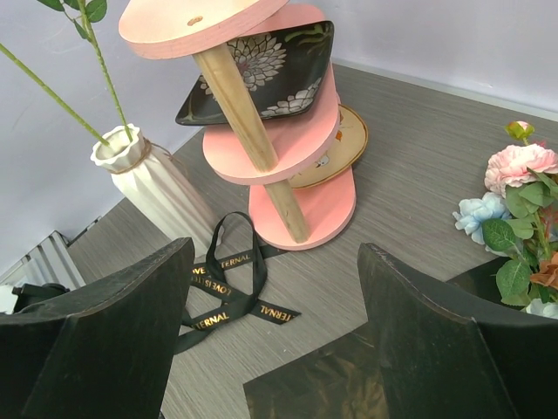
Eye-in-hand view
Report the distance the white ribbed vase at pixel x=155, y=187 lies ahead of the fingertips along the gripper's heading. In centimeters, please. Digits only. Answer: 23.0
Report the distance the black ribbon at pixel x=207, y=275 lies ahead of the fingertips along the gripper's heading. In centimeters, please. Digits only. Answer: 18.8
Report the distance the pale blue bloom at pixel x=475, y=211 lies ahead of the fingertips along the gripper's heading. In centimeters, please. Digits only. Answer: 20.0
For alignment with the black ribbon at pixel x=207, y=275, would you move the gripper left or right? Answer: left
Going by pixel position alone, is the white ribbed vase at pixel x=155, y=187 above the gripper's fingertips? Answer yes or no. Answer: Yes.
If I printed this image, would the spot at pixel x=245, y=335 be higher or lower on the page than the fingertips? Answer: Lower.
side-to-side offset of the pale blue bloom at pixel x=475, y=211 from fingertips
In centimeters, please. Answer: 25.6 right
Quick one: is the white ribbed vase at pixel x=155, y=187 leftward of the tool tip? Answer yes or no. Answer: Yes.
